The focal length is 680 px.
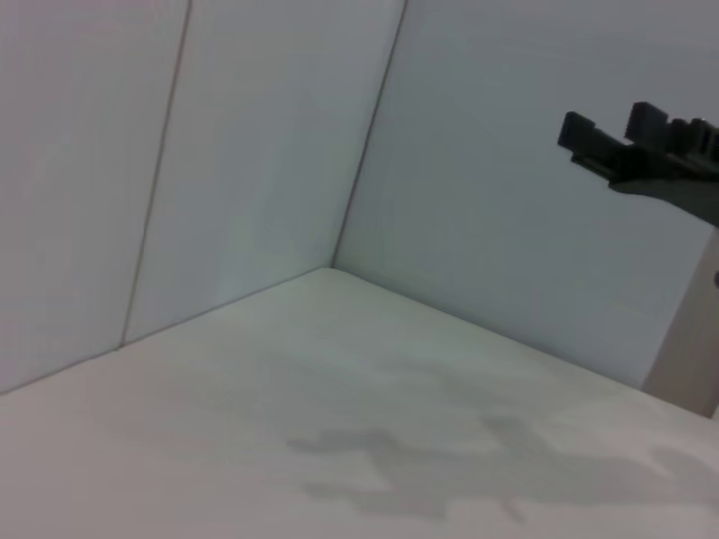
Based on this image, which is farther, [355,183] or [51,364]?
[355,183]

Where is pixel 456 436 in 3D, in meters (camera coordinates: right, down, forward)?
(0.082, 0.128, 0.537)

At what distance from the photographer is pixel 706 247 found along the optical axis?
728mm

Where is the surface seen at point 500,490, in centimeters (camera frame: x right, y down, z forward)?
(10.3, 15.2, 48.1)

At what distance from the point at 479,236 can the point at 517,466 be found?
337 mm

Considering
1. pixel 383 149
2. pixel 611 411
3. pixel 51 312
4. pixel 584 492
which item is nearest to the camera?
pixel 51 312

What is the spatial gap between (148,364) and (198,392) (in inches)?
1.87

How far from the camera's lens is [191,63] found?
454 mm

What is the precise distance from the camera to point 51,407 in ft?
1.390

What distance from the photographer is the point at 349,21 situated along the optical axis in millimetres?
652

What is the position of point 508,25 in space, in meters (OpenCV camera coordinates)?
(0.167, -0.266, 0.740)

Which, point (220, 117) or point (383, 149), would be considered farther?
point (383, 149)

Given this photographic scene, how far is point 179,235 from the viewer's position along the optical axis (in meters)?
0.527

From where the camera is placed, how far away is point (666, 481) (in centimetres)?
56.7

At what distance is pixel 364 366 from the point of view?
612 mm

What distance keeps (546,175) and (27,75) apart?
56.2 centimetres

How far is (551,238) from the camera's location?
2.528ft

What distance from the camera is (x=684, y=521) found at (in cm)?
51.1

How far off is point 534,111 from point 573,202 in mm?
109

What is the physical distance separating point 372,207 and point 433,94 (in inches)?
5.91

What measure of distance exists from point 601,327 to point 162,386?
0.502 metres

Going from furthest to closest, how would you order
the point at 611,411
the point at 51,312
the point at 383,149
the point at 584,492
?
the point at 383,149 → the point at 611,411 → the point at 584,492 → the point at 51,312

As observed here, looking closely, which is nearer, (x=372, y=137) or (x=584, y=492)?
(x=584, y=492)
